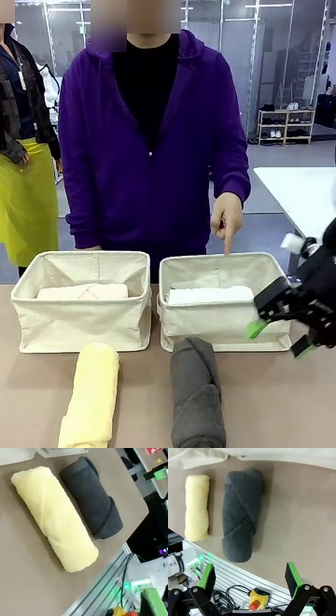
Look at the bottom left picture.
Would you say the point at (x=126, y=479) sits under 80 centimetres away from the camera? no
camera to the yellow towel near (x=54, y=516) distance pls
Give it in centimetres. 48.1 centimetres
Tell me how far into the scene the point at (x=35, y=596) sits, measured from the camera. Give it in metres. 0.440 metres
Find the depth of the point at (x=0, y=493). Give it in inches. 18.4 inches
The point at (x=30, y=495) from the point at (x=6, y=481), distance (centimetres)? 6.4 centimetres
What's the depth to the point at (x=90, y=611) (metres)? 0.781 metres
